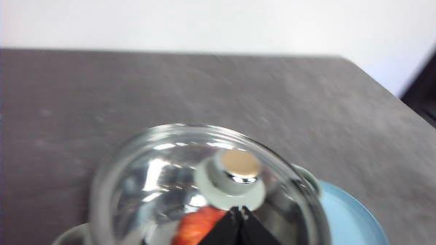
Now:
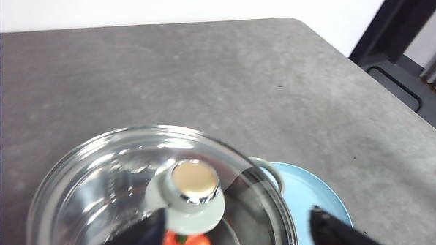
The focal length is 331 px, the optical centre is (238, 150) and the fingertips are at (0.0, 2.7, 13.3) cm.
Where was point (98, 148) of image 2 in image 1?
[158, 137]
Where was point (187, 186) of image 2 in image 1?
[233, 168]
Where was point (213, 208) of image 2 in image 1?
[254, 193]
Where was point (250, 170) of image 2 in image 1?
[288, 173]
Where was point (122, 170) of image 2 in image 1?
[175, 164]
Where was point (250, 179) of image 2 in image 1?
[287, 181]
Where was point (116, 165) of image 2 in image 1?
[171, 157]
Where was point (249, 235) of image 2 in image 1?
[281, 233]
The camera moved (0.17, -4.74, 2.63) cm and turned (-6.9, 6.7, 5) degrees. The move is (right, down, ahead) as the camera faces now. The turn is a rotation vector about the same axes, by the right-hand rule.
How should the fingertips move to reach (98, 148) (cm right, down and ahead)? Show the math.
Same point in image 1: (158, 137)
Lens distortion: small
Without the rotation = (158, 137) rotated by (6.9, -6.7, -5) degrees = (112, 105)
Shift in y = 105 − 148 = -43 px
Pixels from centre = 105 − 150 = -45 px
Depth = (focal length × move down − pixels from centre × move ahead) ÷ shift = (331 × (-4.74) − (-45) × 2.63) ÷ (-43) = (-1568.94 − (-118.35)) ÷ (-43) = -1450.59 ÷ (-43) = 33.7 cm
Right of the camera = (x − centre x) × depth ÷ focal length = (98 − 238) × 33.7 ÷ 331 = -14.3 cm
Down from the camera = (y − centre y) × depth ÷ focal length = (148 − 150) × 33.7 ÷ 331 = -0.2 cm
Offset = (right, down, depth) − fingertips = (-14.3, -0.2, 33.7) − (0.0, 2.7, 13.3) = (-14.3, -2.9, 20.4) cm
Would closing now pinch that exact spot? no
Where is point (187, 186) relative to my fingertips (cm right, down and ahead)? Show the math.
Same point in image 1: (233, 168)
Lens distortion: small
Without the rotation = (233, 168) rotated by (6.9, -6.7, -5) degrees = (194, 130)
Shift in y = 130 − 186 = -56 px
Pixels from centre = 130 − 150 = -20 px
Depth = (focal length × move down − pixels from centre × move ahead) ÷ shift = (331 × (-4.74) − (-20) × 2.63) ÷ (-56) = (-1568.94 − (-52.6)) ÷ (-56) = -1516.34 ÷ (-56) = 27.1 cm
Right of the camera = (x − centre x) × depth ÷ focal length = (187 − 238) × 27.1 ÷ 331 = -4.2 cm
Down from the camera = (y − centre y) × depth ÷ focal length = (186 − 150) × 27.1 ÷ 331 = 2.9 cm
Offset = (right, down, depth) − fingertips = (-4.2, 2.9, 27.1) − (0.0, 2.7, 13.3) = (-4.2, 0.2, 13.8) cm
Would closing now pinch that exact spot? no
